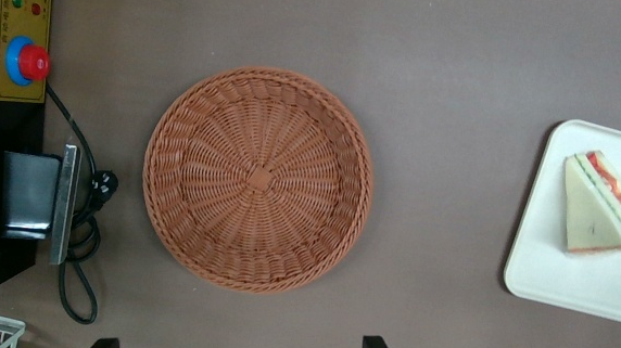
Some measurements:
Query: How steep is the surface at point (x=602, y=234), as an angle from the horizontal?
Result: 83°
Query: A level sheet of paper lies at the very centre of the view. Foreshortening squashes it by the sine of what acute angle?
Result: 82°
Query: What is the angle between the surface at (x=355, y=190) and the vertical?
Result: 30°
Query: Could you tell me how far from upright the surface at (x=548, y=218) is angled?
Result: 89°
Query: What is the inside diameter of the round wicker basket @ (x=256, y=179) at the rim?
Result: 27.0 cm
